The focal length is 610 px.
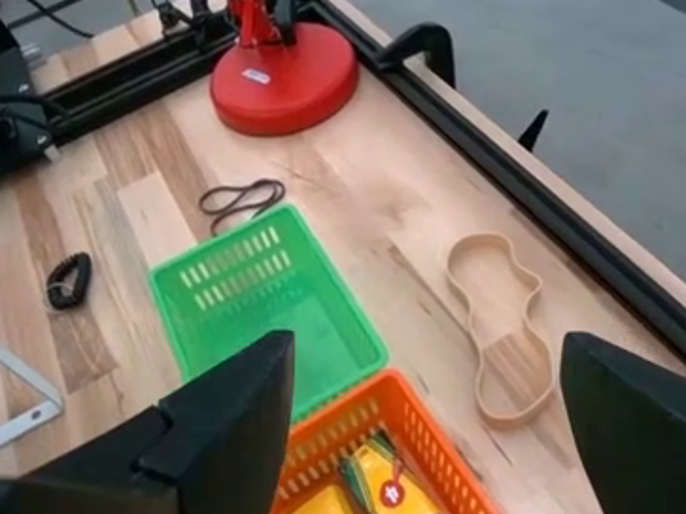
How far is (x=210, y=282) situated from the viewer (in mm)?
453

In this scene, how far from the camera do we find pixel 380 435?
14.25 inches

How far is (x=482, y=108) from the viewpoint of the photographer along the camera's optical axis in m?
1.83

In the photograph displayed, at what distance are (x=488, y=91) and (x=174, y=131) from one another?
1453mm

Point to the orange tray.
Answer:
(390, 475)

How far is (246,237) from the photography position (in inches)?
17.56

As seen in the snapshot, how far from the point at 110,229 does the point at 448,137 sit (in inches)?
12.07

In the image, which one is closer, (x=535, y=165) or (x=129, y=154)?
(x=535, y=165)

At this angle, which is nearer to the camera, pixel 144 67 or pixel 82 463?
pixel 82 463

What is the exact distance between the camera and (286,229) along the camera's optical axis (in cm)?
45.3

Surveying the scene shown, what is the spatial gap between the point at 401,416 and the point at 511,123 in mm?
1556

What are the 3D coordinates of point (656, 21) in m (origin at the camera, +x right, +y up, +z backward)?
(1.012, 0.759, -1.917)

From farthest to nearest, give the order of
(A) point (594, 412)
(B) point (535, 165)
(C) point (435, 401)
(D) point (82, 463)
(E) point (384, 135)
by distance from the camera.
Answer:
1. (E) point (384, 135)
2. (B) point (535, 165)
3. (C) point (435, 401)
4. (A) point (594, 412)
5. (D) point (82, 463)

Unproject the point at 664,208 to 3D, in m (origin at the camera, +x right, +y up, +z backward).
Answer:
(0.797, 0.119, -1.481)

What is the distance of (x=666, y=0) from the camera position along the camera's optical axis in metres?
1.97

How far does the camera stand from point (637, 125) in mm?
1664

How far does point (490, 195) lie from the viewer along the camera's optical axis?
19.11 inches

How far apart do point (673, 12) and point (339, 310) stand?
204.2cm
